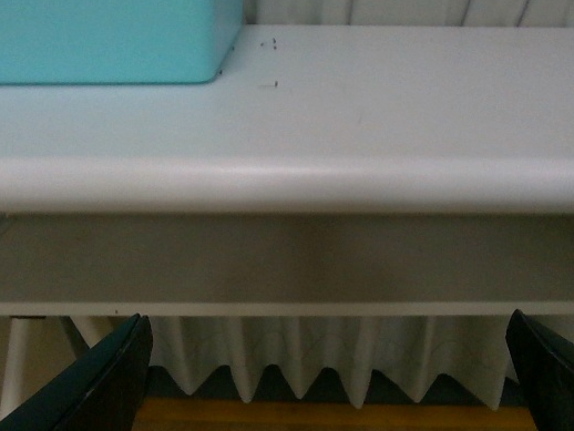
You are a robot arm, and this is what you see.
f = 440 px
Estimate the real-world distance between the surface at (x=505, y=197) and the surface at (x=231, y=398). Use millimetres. 774 mm
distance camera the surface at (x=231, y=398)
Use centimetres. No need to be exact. 86 cm
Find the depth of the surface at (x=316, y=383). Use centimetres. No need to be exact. 88 cm
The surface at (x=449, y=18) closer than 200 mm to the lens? nope
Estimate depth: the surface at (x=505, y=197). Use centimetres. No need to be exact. 22 cm
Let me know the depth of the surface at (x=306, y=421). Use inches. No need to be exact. 33 in
